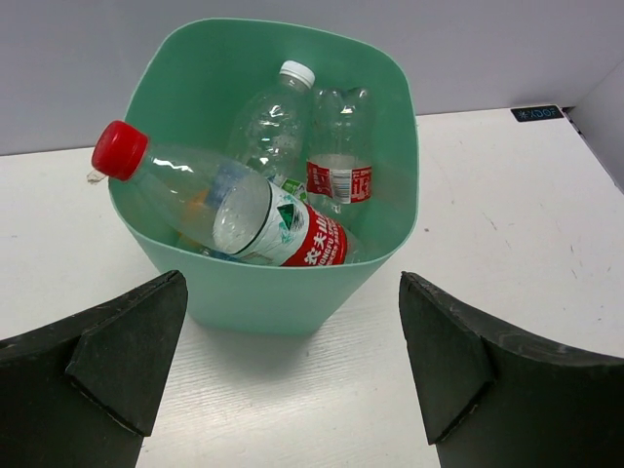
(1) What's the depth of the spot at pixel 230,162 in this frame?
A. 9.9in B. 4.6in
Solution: A. 9.9in
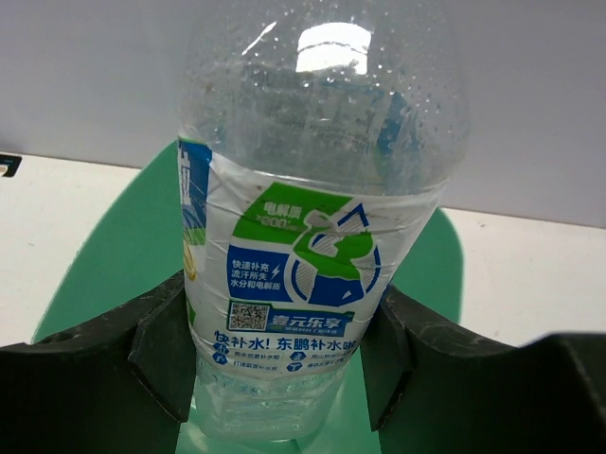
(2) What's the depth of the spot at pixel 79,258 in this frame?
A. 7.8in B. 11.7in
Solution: A. 7.8in
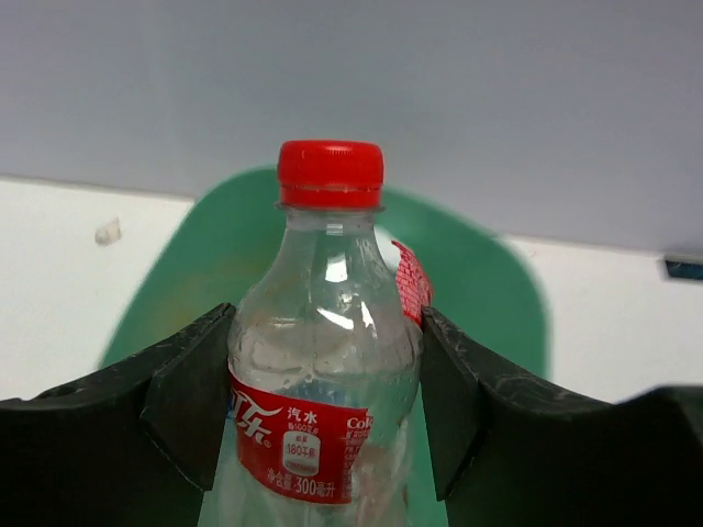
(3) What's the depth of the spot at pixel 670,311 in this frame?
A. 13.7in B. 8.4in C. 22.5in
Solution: C. 22.5in
